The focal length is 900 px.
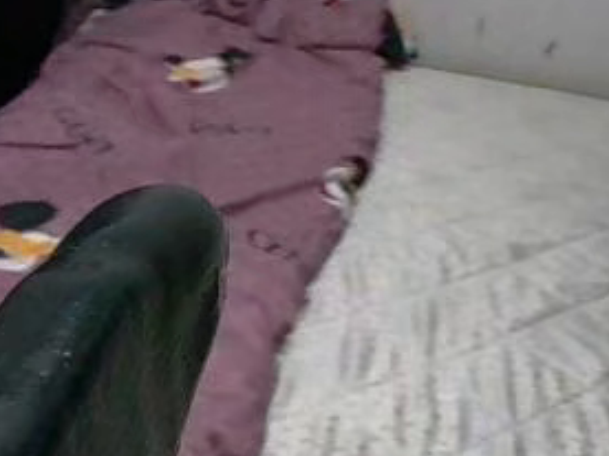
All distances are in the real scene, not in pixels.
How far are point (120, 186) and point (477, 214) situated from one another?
385mm

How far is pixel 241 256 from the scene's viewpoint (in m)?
0.835

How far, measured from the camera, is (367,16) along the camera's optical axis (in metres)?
1.349

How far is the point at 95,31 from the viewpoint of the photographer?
130.9 cm

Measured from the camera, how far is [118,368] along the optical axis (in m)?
0.075

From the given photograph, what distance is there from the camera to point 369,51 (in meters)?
1.342

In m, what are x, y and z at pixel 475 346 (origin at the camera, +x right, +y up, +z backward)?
(0.151, -0.105, -0.787)

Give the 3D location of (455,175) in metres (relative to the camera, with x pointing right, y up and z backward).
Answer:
(0.187, 0.066, -1.100)

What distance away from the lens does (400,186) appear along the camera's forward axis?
105.8 cm

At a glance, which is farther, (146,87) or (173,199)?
(146,87)

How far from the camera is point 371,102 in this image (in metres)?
1.203

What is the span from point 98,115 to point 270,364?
47.3cm

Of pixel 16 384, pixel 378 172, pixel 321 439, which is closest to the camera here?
pixel 16 384

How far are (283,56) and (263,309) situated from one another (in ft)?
2.019

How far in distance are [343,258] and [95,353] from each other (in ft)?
2.718

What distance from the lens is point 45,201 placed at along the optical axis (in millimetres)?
919

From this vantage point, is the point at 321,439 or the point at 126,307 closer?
the point at 126,307

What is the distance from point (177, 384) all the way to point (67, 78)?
112.2 centimetres

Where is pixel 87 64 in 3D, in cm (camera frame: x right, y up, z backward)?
(-27.1, 20.9, -119.2)

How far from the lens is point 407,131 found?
1.205 metres

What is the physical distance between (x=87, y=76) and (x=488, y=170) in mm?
513

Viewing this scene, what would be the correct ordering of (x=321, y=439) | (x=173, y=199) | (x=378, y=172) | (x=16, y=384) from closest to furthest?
(x=16, y=384), (x=173, y=199), (x=321, y=439), (x=378, y=172)
